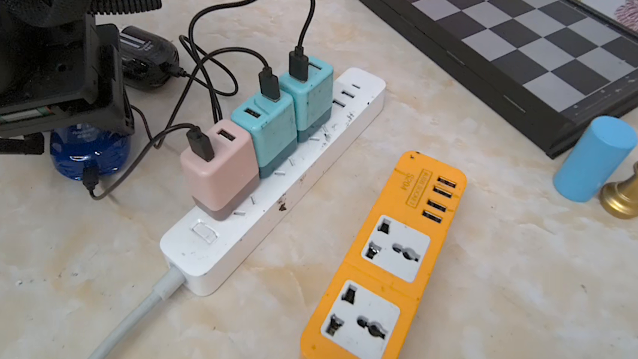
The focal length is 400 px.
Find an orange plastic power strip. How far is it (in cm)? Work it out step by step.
Position in the image: (353, 336)
Opposite edges: (343, 262), (421, 297)
Apparent size = √((421 - 343)² + (297 - 262)²) = 85 px
True size ≈ 4.9 cm
Depth = focal length × true size / apparent size = 400 × 4.9 / 85 = 23.1 cm
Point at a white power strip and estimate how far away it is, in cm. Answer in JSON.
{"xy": [206, 246], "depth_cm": 25.1}
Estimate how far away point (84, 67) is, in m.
0.216
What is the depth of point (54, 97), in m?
0.210
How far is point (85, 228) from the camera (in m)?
0.285
